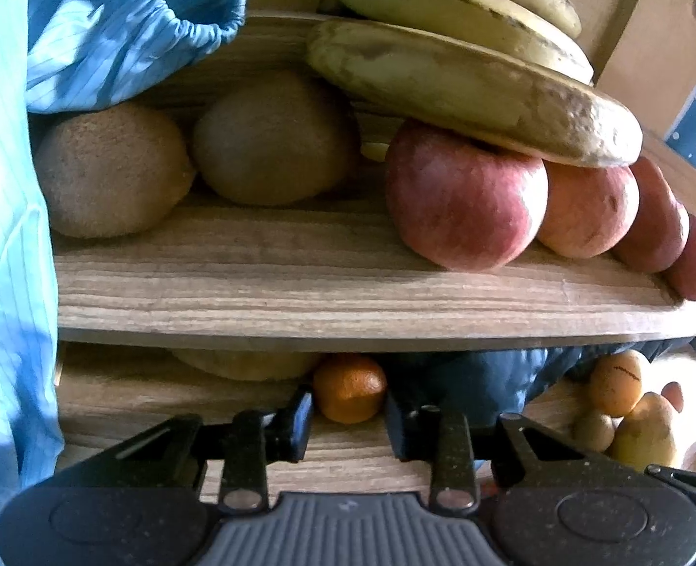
<question>Between the spot at (100, 266) and the small mandarin at pixel (350, 393), what's closest to the camera?</question>
<answer>The spot at (100, 266)</answer>
<question>In this image, which is closer: the spot at (336, 378) or the spot at (573, 156)?</question>
<answer>The spot at (573, 156)</answer>
<question>How far away from the viewer does the spot at (130, 189) sit in metres?</question>
<answer>Roughly 0.102 m</answer>
<question>What's the depth to the spot at (434, 404) in metres?</question>
<answer>Roughly 0.150 m</answer>
